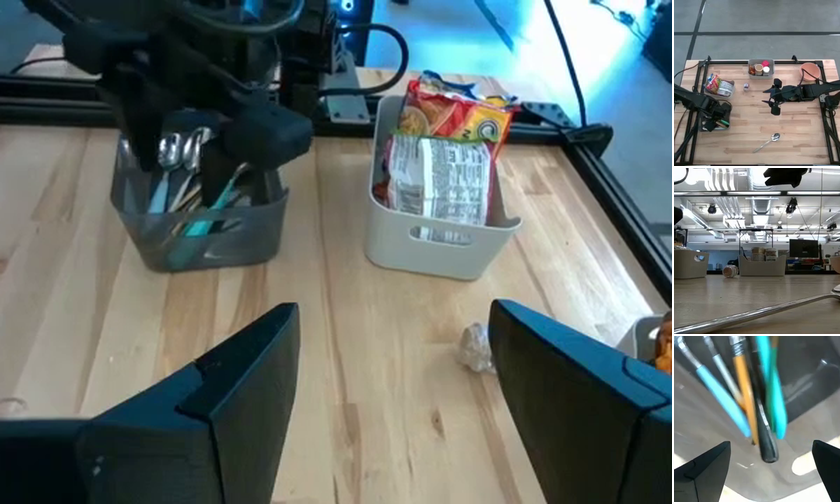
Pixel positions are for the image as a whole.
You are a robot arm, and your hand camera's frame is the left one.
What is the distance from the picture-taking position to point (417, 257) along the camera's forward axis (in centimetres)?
42.2

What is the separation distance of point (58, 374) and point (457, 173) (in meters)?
0.360

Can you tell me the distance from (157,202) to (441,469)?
0.356 m

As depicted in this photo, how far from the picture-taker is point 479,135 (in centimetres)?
43.0

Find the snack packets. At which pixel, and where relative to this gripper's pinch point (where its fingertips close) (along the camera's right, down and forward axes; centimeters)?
(441,159), offset (8.3, -10.4, 31.3)

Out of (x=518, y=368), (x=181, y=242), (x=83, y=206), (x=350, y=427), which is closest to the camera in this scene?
(x=518, y=368)

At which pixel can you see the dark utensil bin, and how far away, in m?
(238,230), 0.386 m

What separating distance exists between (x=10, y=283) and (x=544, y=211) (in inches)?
21.23

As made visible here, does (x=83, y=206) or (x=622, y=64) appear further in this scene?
(x=622, y=64)

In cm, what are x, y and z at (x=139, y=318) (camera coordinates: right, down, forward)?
(-16.1, 5.4, 38.2)

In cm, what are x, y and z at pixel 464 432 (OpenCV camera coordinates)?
(9.9, 13.8, 34.5)

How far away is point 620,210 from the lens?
0.521 meters

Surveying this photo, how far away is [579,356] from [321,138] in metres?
0.527

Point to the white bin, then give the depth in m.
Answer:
(441, 240), 0.400 m

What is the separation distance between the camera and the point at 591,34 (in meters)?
3.191

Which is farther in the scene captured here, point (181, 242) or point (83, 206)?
point (83, 206)

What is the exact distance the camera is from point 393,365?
376 millimetres

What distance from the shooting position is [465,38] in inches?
112.91

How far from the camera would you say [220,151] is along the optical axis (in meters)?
0.320

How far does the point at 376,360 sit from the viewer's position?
37.8 centimetres
